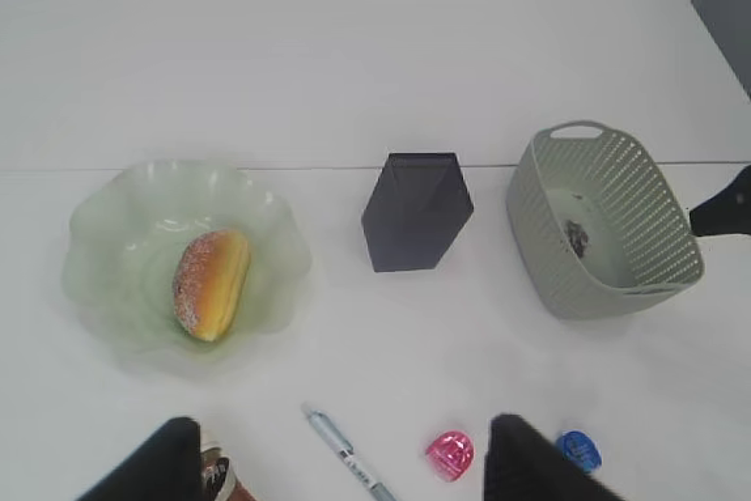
To set a sponge in the opposite half of the image from the pale green plate located at (132, 229), should the robot put it in the left or right half?
Answer: right
Between saying the pale green plate located at (132, 229) is on the photo's right and saying it is on the photo's left, which is accurate, the first or the second?
Answer: the second
